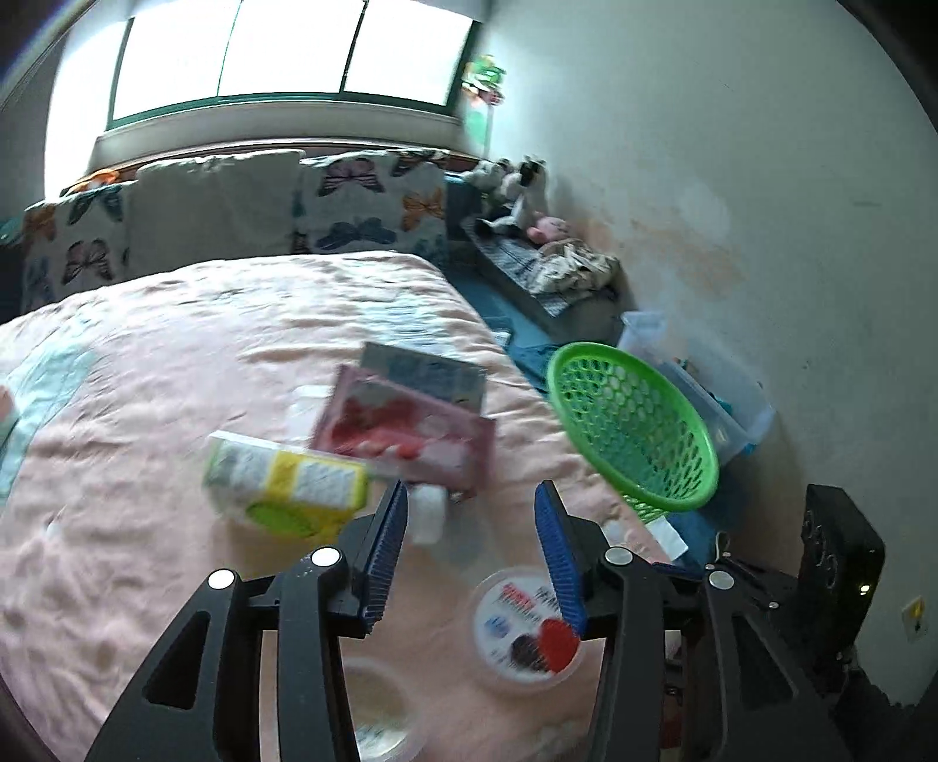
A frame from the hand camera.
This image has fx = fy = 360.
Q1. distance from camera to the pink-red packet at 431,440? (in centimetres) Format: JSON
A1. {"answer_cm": 25}

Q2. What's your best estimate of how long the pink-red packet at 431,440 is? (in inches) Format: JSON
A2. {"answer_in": 5}

